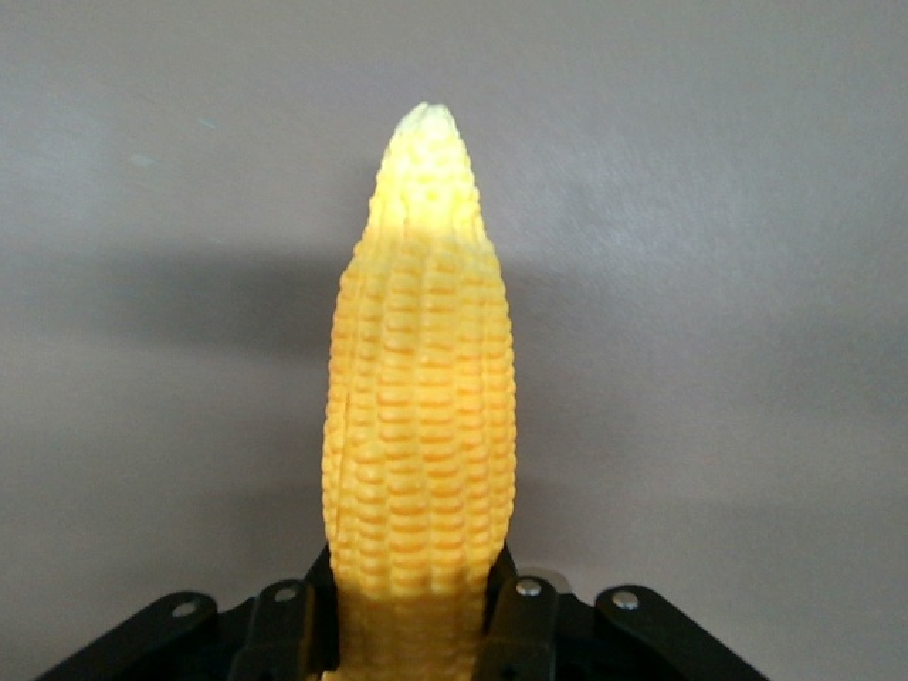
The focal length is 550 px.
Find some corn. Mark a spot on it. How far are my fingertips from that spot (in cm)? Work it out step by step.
Where the fingertips would meet: at (421, 542), depth ~ 16.4 cm
Corn: at (417, 461), depth ~ 11.6 cm
Ahead = object depth - fingertip depth = 11.6 - 16.4 = -4.8 cm
Right of the fingertips ~ 0.2 cm
Down from the fingertips ~ -3.5 cm
Distance = sqrt(ahead**2 + right**2 + down**2) = sqrt((-4.8)**2 + 0.2**2 + (-3.5)**2) = 5.9 cm
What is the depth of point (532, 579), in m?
0.118
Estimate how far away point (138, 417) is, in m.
0.185
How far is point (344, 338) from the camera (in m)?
0.123
